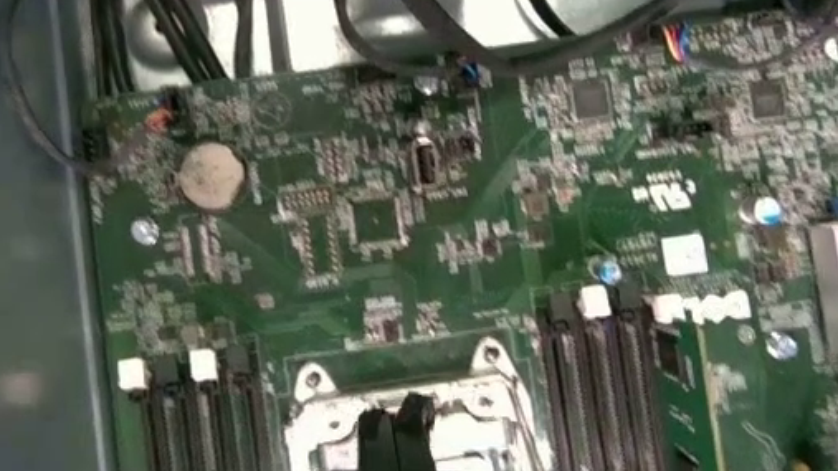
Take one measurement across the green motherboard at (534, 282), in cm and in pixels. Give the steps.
Actual size ≈ 23.0 cm
Edge pixels: (98, 282), (815, 282)
Apparent size = 815 - 98 = 717 px
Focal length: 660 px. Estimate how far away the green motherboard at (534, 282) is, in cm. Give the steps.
Depth = focal length * actual size / apparent size = 660 * 23.0 / 717 = 21.2 cm
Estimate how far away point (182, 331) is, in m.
0.203
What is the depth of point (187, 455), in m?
0.200
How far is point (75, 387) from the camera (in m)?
0.187
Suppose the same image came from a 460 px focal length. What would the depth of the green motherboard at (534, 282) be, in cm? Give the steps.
Depth = focal length * actual size / apparent size = 460 * 23.0 / 717 = 14.8 cm
